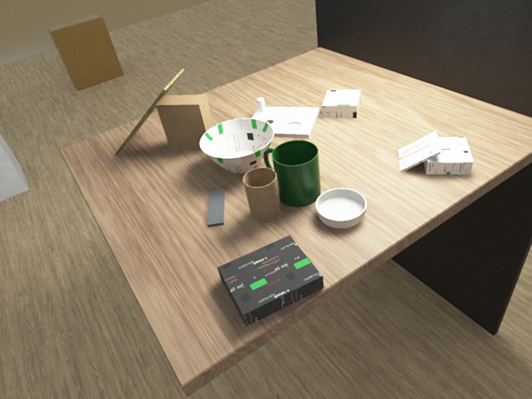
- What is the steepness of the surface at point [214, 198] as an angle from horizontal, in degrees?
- 0 deg
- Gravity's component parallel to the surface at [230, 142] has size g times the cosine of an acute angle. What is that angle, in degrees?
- 34 deg
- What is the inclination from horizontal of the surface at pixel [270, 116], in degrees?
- 1 deg
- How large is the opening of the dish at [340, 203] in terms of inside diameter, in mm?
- 82 millimetres
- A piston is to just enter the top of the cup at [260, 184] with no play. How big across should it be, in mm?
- 55 millimetres
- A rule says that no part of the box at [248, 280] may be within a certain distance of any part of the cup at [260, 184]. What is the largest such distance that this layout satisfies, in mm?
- 72 millimetres
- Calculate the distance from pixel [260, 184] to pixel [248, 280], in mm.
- 205 millimetres
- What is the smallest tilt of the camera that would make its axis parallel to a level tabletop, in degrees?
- 39 deg
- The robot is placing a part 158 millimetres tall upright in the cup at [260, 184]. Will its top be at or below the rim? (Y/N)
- N
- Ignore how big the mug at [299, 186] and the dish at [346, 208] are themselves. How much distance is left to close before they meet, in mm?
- 14 millimetres
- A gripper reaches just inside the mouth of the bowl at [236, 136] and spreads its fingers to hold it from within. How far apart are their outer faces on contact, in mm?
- 151 millimetres
